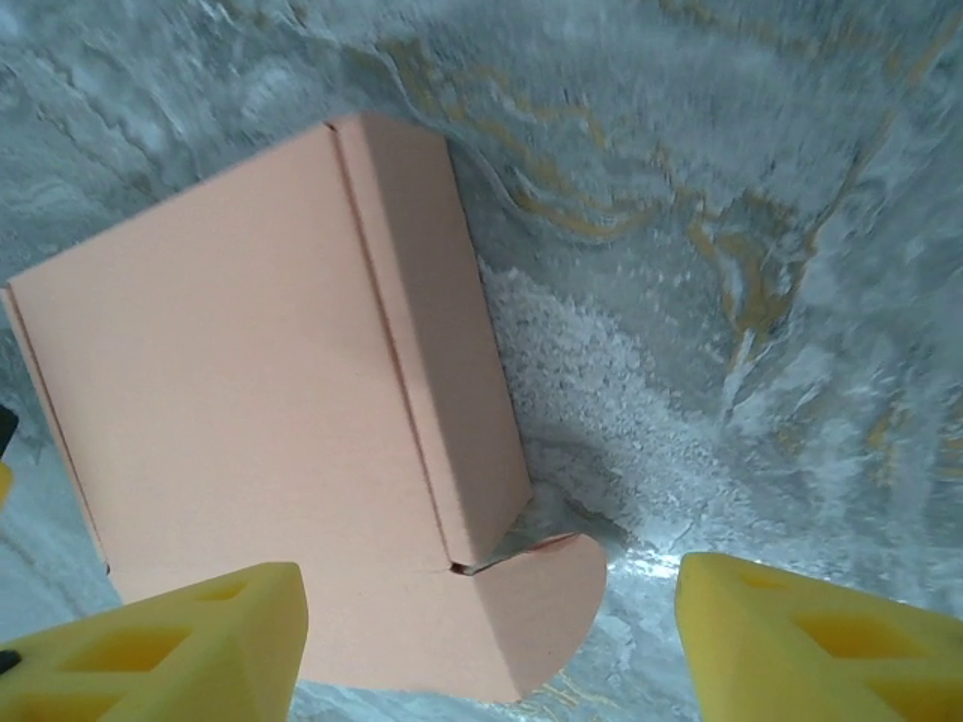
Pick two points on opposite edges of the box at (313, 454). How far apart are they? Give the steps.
Real span ≈ 13.7 cm
Opposite edges: (208, 182), (403, 688)
Apparent span = √((403 - 208)² + (688 - 182)²) = 542 px
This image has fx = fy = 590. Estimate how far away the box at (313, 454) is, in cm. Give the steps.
Depth = focal length × real span / apparent span = 590 × 13.7 / 542 = 14.9 cm
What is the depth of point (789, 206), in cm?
12.3
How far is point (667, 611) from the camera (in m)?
0.156
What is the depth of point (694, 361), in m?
0.139
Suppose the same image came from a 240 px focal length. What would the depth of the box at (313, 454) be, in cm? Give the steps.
Depth = focal length × real span / apparent span = 240 × 13.7 / 542 = 6.1 cm
